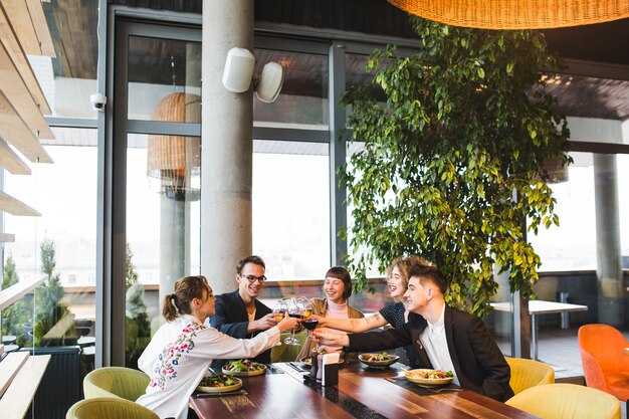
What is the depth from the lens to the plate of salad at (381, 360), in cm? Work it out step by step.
Edges: (359, 359), (399, 357)
Real span across the line of sight ≈ 23.2 cm
Apparent span = √((399 − 359)² + (359 − 357)²) = 40 px
Focal length ≈ 610 px
Distance = focal length × real span / apparent span = 610 × 23.2 / 40 = 353.8 cm
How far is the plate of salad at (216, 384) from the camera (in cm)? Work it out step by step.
Edges: (197, 386), (242, 384)
Real span across the line of sight ≈ 21.7 cm
Apparent span = √((242 − 197)² + (386 − 384)²) = 45 px
Distance = focal length × real span / apparent span = 610 × 21.7 / 45 = 294.2 cm
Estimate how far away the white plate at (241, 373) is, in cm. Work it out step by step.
Edges: (222, 372), (266, 370)
Real span across the line of sight ≈ 23.1 cm
Apparent span = √((266 − 222)² + (372 − 370)²) = 44 px
Distance = focal length × real span / apparent span = 610 × 23.1 / 44 = 320.2 cm
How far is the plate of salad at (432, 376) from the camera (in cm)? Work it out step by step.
Edges: (404, 376), (455, 378)
Real span across the line of sight ≈ 24.5 cm
Apparent span = √((455 − 404)² + (378 − 376)²) = 51 px
Distance = focal length × real span / apparent span = 610 × 24.5 / 51 = 293.0 cm
